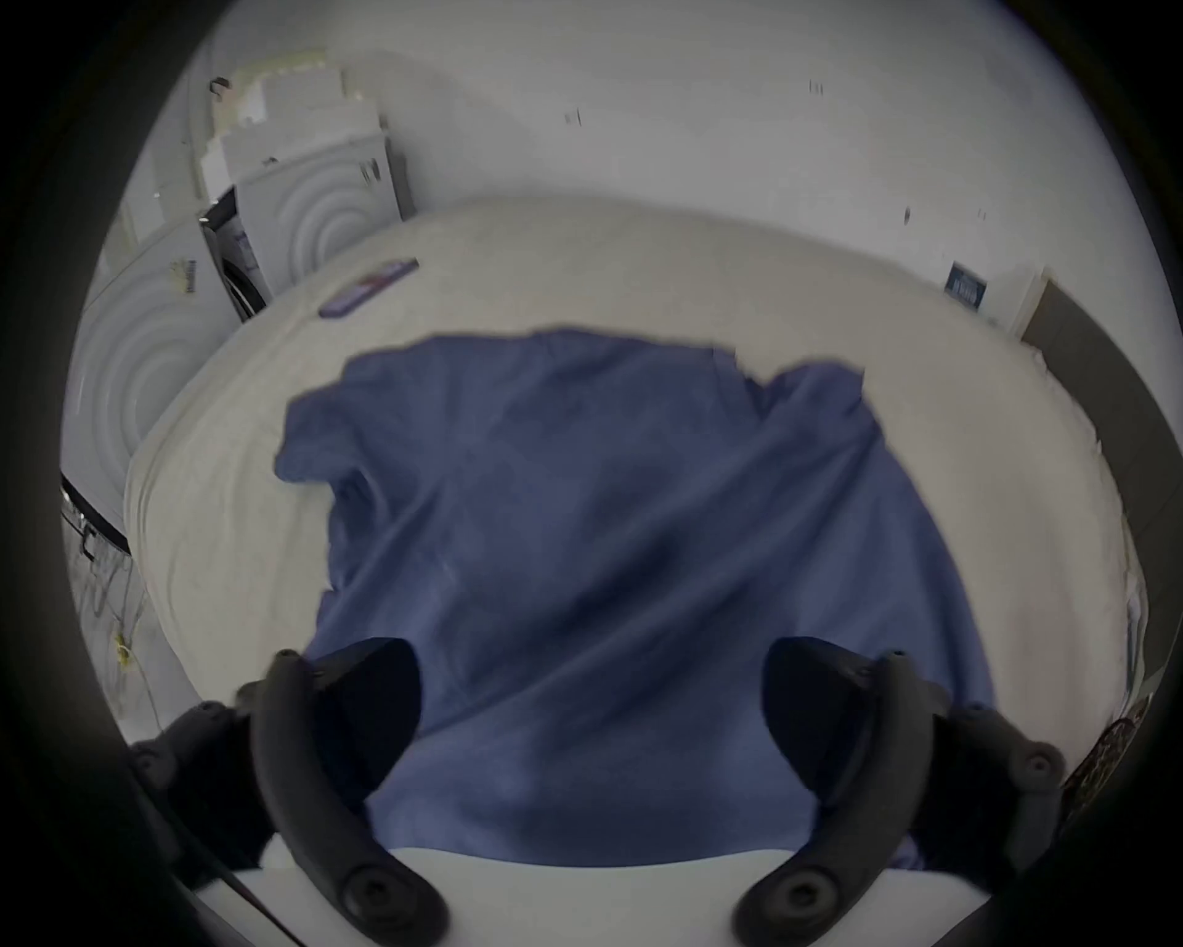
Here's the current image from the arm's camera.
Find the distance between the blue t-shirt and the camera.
162 millimetres
